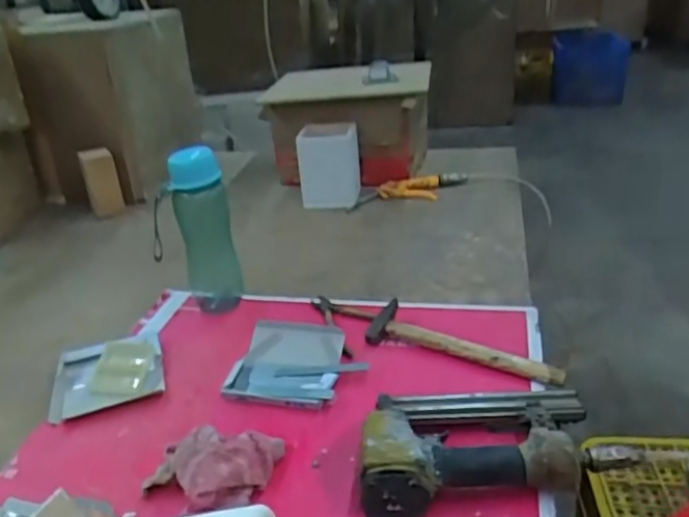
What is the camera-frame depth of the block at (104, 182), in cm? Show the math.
Edge pixels: (93, 148), (110, 215)
True size across the line of sight: about 14.6 cm
Apparent size = sqrt((110 - 93)^2 + (215 - 148)^2) = 69 px
Focal length: about 610 px
Distance from the camera = focal length * true size / apparent size = 610 * 14.6 / 69 = 129.1 cm
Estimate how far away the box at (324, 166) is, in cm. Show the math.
Edge pixels: (328, 123), (328, 209)
True size across the line of sight: about 17.4 cm
Apparent size = 209 - 123 = 86 px
Distance from the camera = focal length * true size / apparent size = 610 * 17.4 / 86 = 123.4 cm
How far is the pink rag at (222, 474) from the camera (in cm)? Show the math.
Edge pixels: (142, 491), (284, 441)
True size across the line of sight: about 14.8 cm
Apparent size = sqrt((284 - 142)^2 + (491 - 441)^2) = 151 px
Distance from the camera = focal length * true size / apparent size = 610 * 14.8 / 151 = 59.8 cm
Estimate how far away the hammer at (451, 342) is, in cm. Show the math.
Edge pixels: (368, 327), (566, 373)
True size across the line of sight: about 25.2 cm
Apparent size = sqrt((566 - 368)^2 + (373 - 327)^2) = 203 px
Distance from the camera = focal length * true size / apparent size = 610 * 25.2 / 203 = 75.7 cm
